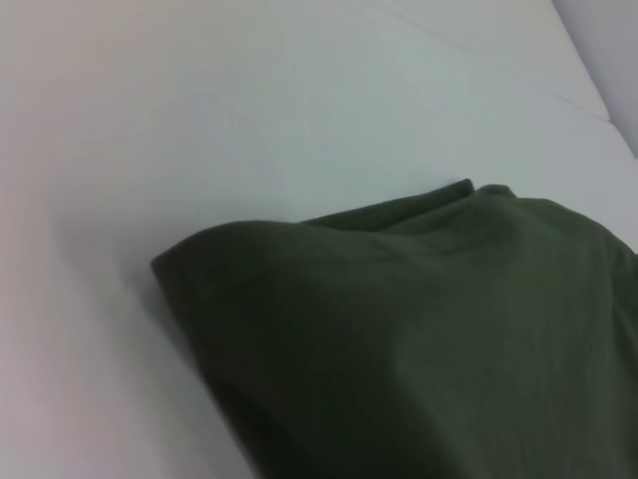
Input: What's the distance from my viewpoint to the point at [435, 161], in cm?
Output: Roughly 35.8 cm
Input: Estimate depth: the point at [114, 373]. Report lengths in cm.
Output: Roughly 16.6 cm
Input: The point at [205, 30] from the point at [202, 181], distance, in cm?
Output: Roughly 8.0 cm
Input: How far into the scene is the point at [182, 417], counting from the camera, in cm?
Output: Roughly 17.4 cm
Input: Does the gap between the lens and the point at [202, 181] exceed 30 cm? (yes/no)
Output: No
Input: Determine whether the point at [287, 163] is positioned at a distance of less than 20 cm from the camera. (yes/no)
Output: No
